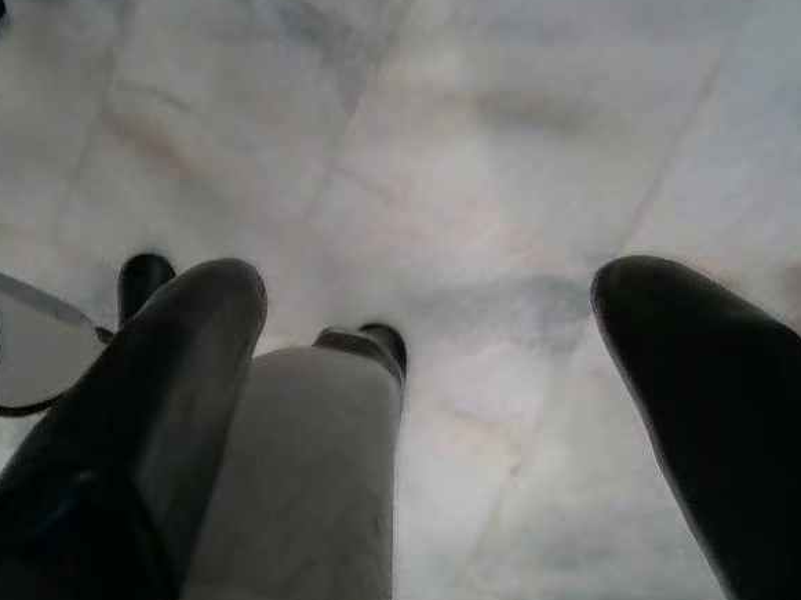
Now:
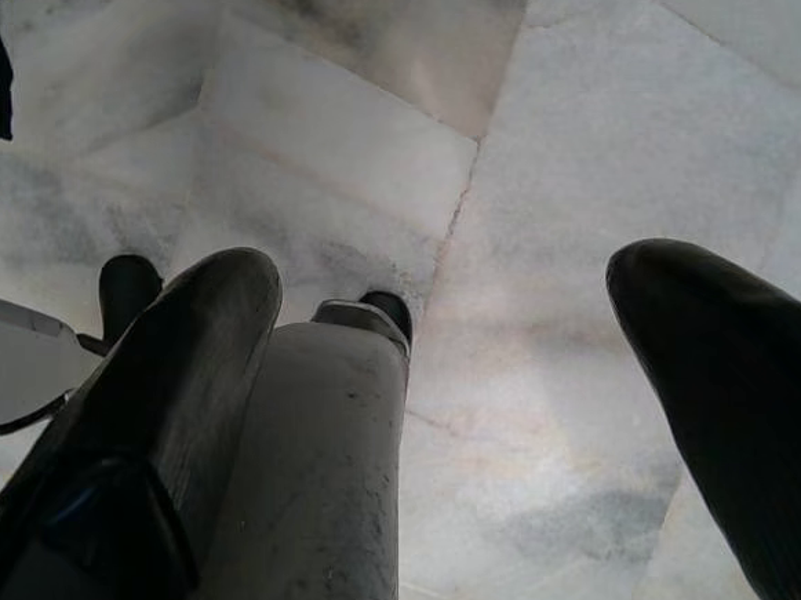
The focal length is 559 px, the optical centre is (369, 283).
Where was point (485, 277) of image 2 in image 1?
[453, 34]
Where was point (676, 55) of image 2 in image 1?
out of view
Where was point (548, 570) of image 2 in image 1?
[492, 363]
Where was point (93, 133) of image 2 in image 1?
out of view
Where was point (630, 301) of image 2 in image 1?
on the gripper
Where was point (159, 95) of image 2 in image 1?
out of view
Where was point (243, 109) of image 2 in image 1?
out of view
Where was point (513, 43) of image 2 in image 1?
out of view
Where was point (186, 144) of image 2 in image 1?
out of view
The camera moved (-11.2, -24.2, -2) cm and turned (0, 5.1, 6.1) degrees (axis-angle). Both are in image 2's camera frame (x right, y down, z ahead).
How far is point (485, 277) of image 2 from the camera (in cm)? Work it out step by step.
Match in image 1: (453, 34)
Lens distortion: small
Corrected for the turn = (453, 34) rotated by (0, -5.1, -6.1) degrees = (376, 31)
Parallax in y = 31 - 277 = -246 px
Pixels from centre = 31 - 283 = -252 px
Depth = (focal length * move down - pixels from centre * move ahead) / parallax = (559 * (-24.2) - (-252) * (-2)) / (-246) = (-13527.8 - 504) / (-246) = -14031.8 / (-246) = 57.0 cm
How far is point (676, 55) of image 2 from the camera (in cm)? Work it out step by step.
Match in image 1: out of view, so can't triangulate
Depth by eye ~ 54.1 cm
